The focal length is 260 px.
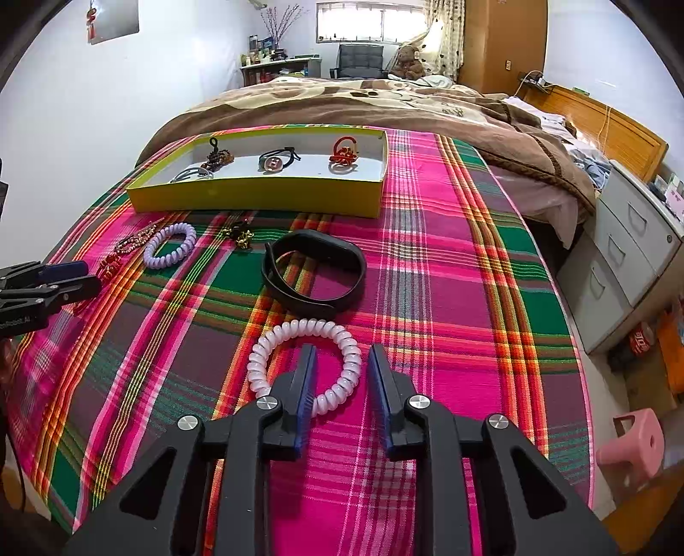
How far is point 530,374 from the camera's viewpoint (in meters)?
0.115

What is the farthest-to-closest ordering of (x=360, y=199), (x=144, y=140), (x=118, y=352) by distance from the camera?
(x=144, y=140) → (x=360, y=199) → (x=118, y=352)

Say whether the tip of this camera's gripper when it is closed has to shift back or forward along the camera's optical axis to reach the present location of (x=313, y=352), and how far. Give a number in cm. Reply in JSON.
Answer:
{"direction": "back", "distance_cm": 1.8}

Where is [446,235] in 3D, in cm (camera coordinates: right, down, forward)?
(8.3, -4.1, 19.1)

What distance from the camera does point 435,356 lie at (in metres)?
0.128

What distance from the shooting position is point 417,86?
1088 mm

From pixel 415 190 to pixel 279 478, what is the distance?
25.1 cm

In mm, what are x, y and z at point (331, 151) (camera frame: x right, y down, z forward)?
(-10, -169, 299)

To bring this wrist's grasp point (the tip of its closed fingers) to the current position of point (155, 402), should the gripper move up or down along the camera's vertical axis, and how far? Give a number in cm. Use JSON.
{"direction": "down", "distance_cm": 2.5}

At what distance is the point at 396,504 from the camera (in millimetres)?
80

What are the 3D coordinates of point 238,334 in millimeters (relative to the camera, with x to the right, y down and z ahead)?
(-56, 26, 136)

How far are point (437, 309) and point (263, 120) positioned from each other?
0.799 meters

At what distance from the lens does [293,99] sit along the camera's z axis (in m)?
0.726

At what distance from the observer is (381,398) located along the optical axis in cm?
8.1

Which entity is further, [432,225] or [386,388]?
[432,225]

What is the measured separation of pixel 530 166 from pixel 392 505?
85.5cm

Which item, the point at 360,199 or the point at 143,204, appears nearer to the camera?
the point at 360,199

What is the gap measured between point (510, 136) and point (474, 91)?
0.832m

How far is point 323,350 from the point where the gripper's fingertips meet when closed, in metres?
0.011

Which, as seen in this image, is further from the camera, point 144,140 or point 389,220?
point 144,140

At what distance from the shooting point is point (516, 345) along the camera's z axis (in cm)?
12.9

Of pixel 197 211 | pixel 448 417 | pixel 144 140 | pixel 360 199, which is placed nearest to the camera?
pixel 448 417

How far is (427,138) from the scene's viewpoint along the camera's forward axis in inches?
14.01

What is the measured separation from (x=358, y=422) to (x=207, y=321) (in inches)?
3.99

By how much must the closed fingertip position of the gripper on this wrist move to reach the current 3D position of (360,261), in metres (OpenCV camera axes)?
(0.011, -0.052, 0.024)

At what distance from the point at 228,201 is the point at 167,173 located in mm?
165

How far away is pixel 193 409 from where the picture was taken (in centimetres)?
10.6
